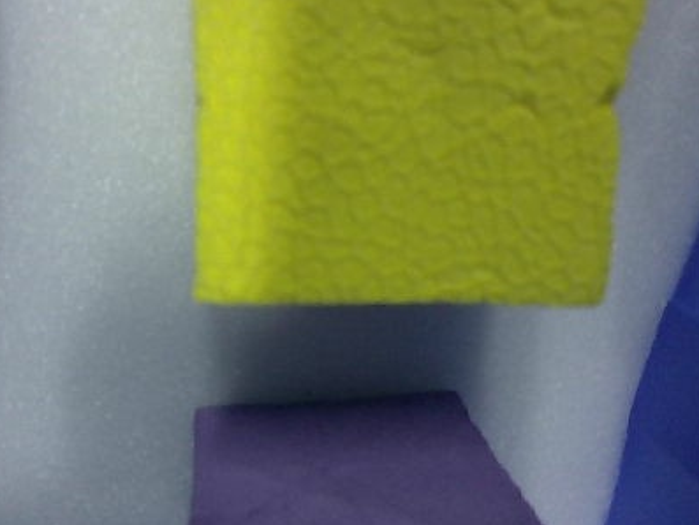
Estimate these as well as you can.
- Compute the norm of the vector from the yellow block at x=407, y=74 to the spot at pixel x=122, y=515. Answer in centimetres.
= 12.3
- Compute the norm of the vector from the spot at pixel x=168, y=244 to the spot at pixel x=32, y=147. Answer in centimetres.
= 3.2
- Compute the norm of the vector from the spot at pixel x=446, y=168 to the spot at pixel x=551, y=90. Answer in centimetres.
= 1.7
- Compute the norm of the vector from the spot at pixel x=300, y=39 to the spot at pixel x=567, y=363. Answer in centimetres.
= 11.4
- How far away does the spot at pixel x=300, y=39 sit from the point where this was shot in centimetres?
= 10.0
- please estimate depth for the yellow block at x=407, y=74
Answer in centimetres.
= 10.3
- How do the spot at pixel x=168, y=244 and the spot at pixel x=551, y=90 compare, which is closer to the camera?
= spot at pixel x=551, y=90
- Out of the spot at pixel x=32, y=147 and the spot at pixel x=567, y=363, which one is the farther away?
= spot at pixel x=567, y=363
